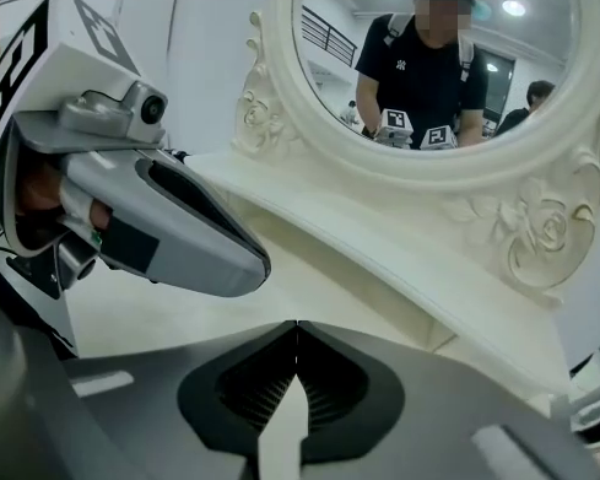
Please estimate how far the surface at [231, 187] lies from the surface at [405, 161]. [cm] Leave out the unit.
24.8
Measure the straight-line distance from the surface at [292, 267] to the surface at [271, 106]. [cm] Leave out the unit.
29.6
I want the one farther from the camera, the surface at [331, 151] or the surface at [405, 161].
surface at [331, 151]
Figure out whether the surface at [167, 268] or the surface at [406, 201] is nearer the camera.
surface at [167, 268]
